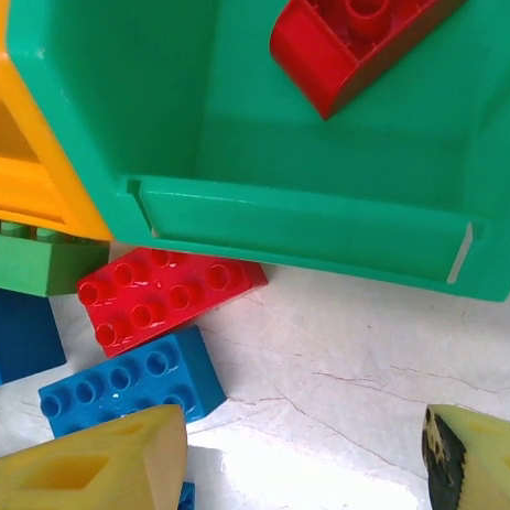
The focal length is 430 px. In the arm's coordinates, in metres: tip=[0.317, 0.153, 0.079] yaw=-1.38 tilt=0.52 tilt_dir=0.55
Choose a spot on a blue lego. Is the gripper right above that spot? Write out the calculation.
Blue lego: pixel (167, 370)
Spot straight below the gripper: (339, 364)
Error right in the picture ≈ -0.057 m
Error up in the picture ≈ 0.001 m
Picture right, in the arm's axes = (cos(yaw), sin(yaw)) = (cos(-1.38), sin(-1.38)) = (0.190, -0.982)
Picture up, in the arm's axes = (-sin(yaw), cos(yaw)) = (0.982, 0.190)
Move = error right × picture right + error up × picture up = -0.057 × (0.190, -0.982) + 0.001 × (0.982, 0.190) = (-0.010, 0.056) m
Goal = tip + move = (0.317, 0.153) + (-0.010, 0.056) = (0.307, 0.209) m
Distance to move = √((-0.010)² + 0.056²) = 0.057 m
Lined up (within 0.02 m)? 0.057 ≥ 0.02, so no
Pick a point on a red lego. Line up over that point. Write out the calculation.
Red lego: pixel (335, 45)
Spot straight below the gripper: (339, 364)
Error right in the picture ≈ 0.004 m
Error up in the picture ≈ 0.103 m
Picture right, in the arm's axes = (cos(yaw), sin(yaw)) = (cos(-1.38), sin(-1.38)) = (0.190, -0.982)
Picture up, in the arm's axes = (-sin(yaw), cos(yaw)) = (0.982, 0.190)
Move = error right × picture right + error up × picture up = 0.004 × (0.190, -0.982) + 0.103 × (0.982, 0.190) = (0.102, 0.016) m
Goal = tip + move = (0.317, 0.153) + (0.102, 0.016) = (0.419, 0.169) m
Distance to move = √(0.102² + 0.016²) = 0.103 m
Lined up to begin with (within 0.02 m)? 0.103 ≥ 0.02, so no
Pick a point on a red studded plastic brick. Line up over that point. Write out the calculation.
Red studded plastic brick: pixel (149, 291)
Spot straight below the gripper: (339, 364)
Error right in the picture ≈ -0.066 m
Error up in the picture ≈ 0.028 m
Picture right, in the arm's axes = (cos(yaw), sin(yaw)) = (cos(-1.38), sin(-1.38)) = (0.190, -0.982)
Picture up, in the arm's axes = (-sin(yaw), cos(yaw)) = (0.982, 0.190)
Move = error right × picture right + error up × picture up = -0.066 × (0.190, -0.982) + 0.028 × (0.982, 0.190) = (0.015, 0.070) m
Goal = tip + move = (0.317, 0.153) + (0.015, 0.070) = (0.332, 0.223) m
Distance to move = √(0.015² + 0.070²) = 0.072 m
Lined up to begin with (within 0.02 m)? 0.072 ≥ 0.02, so no
